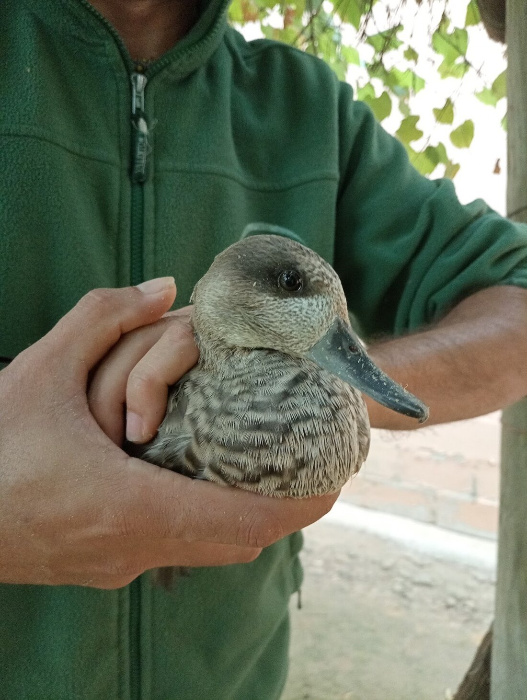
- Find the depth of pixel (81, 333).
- 30.3 cm
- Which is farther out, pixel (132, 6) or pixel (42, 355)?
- pixel (132, 6)
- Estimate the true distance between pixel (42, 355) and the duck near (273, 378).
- 8.4 cm
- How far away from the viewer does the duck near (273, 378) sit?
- 31.0 cm
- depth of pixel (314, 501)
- 29.9 cm
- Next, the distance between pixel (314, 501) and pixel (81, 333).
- 10.4 cm
